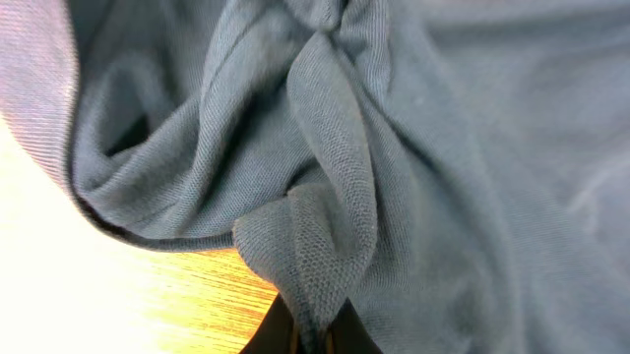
- Determine whether the spot at pixel (157, 284) is positioned farther from the camera than the spot at pixel (341, 290). Yes or no?
- yes
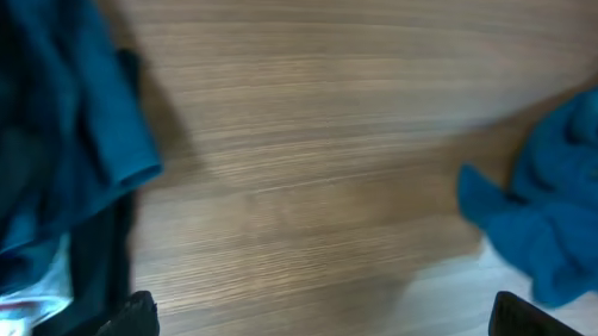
- Determine whether the spot at pixel (44, 68) is positioned farther from the camera than the spot at pixel (254, 334). Yes or no?
- no
